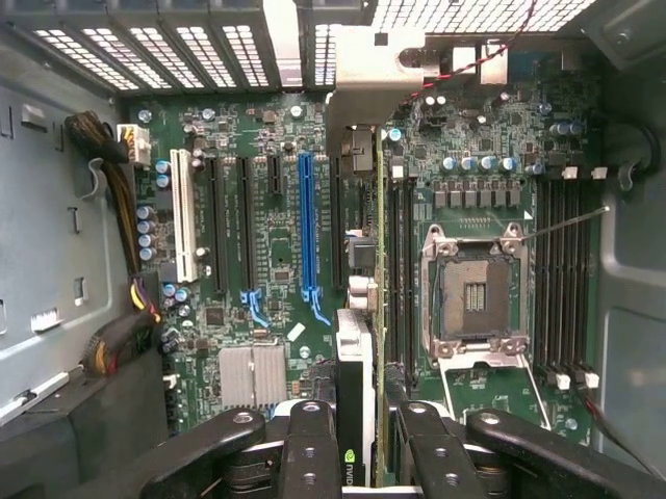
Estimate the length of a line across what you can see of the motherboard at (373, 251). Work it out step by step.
True size ≈ 31.8 cm
Endpoints: (142, 257), (597, 247)
Size in the image = √((597 − 142)² + (257 − 247)²) = 455 px
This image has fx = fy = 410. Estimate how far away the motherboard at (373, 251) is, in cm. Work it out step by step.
Distance from the camera = focal length × true size ÷ size in the image = 410 × 31.8 ÷ 455 = 28.7 cm
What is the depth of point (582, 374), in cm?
27.9
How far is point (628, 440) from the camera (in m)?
0.273
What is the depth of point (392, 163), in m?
0.277
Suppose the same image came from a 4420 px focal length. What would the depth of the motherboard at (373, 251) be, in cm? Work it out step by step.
Distance from the camera = focal length × true size ÷ size in the image = 4420 × 31.8 ÷ 455 = 308.9 cm
